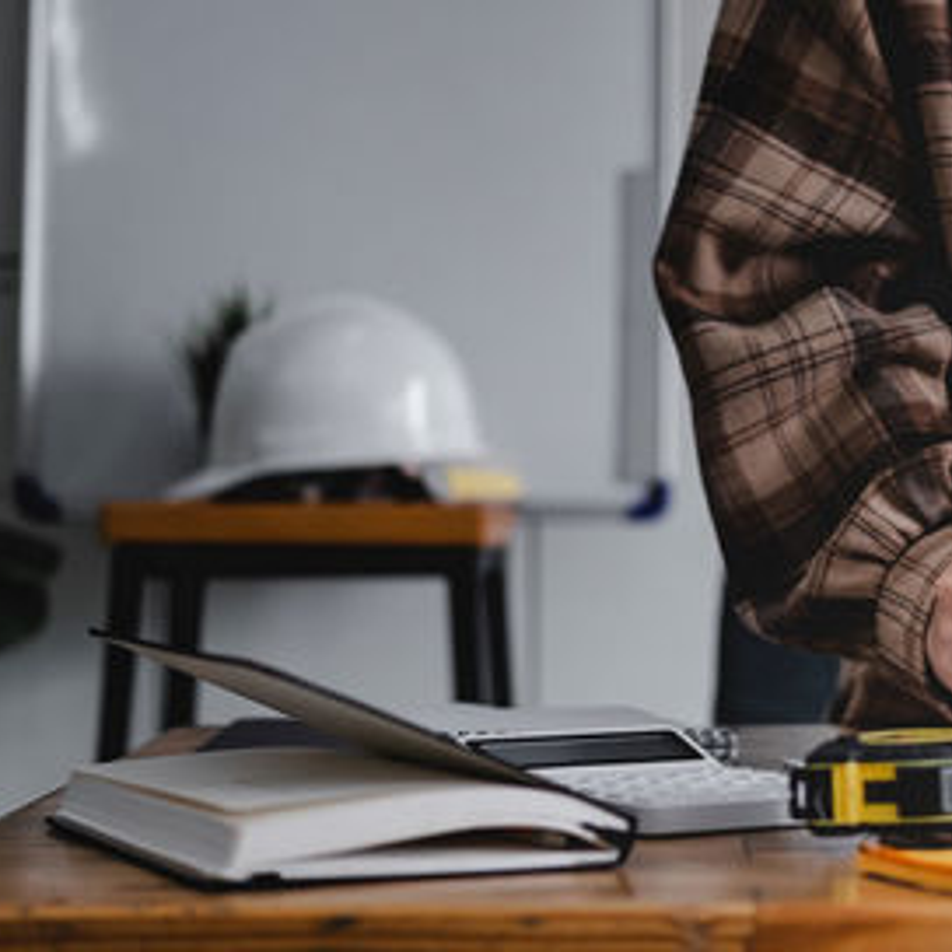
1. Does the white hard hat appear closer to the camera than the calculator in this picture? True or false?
false
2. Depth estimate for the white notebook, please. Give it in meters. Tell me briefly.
The camera is 0.96 m from the white notebook.
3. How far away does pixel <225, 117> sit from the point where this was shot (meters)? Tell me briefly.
Estimated at 2.89 m.
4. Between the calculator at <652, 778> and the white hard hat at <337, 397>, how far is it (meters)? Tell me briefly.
Somewhere around 1.47 m.
